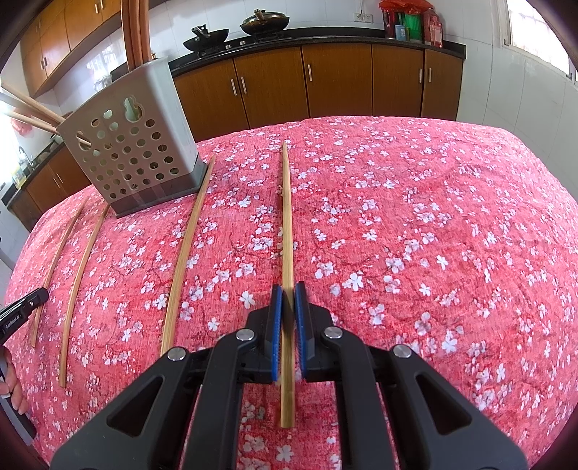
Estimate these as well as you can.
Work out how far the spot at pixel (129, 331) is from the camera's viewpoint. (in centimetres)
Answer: 12.1cm.
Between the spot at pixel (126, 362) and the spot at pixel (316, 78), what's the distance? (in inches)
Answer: 55.2in.
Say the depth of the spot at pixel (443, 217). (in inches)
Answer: 6.0in.
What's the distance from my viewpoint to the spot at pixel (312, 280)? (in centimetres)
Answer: 13.4cm.
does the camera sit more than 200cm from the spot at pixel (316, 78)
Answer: No.
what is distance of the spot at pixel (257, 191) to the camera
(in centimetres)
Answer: 19.9cm.
